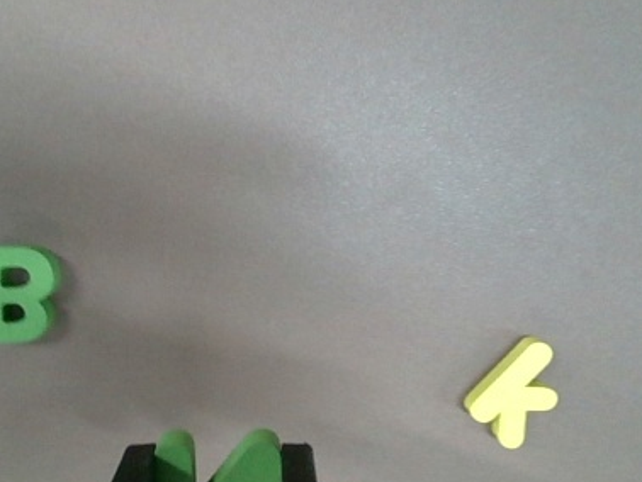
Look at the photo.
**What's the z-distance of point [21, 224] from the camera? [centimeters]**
20.4 cm

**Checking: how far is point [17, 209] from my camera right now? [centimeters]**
20.3 cm

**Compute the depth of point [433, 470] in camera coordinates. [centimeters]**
22.9 cm

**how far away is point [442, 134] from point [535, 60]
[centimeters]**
3.7 cm

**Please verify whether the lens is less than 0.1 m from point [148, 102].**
no

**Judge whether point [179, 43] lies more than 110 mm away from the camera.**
yes

